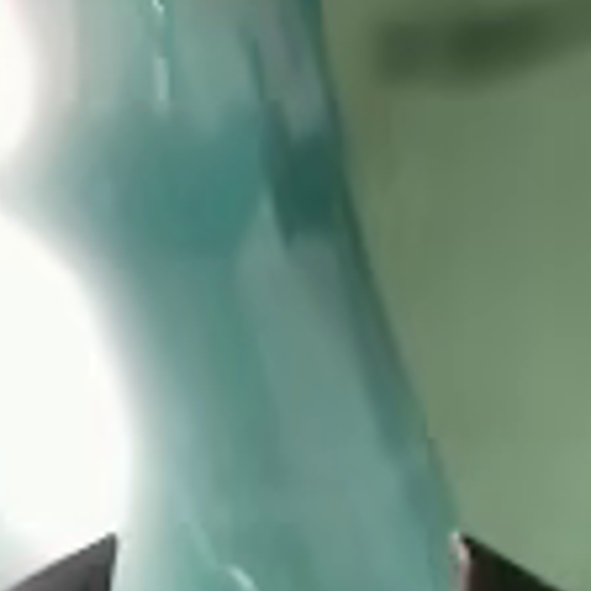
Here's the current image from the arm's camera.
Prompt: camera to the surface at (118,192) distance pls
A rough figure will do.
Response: 258 mm.

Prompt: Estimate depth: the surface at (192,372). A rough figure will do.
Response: 269 mm.

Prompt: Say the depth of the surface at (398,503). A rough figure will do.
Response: 282 mm.

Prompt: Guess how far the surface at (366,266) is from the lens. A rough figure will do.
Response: 267 mm.

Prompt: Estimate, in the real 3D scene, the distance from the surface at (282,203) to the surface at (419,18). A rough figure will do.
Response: 46 mm.

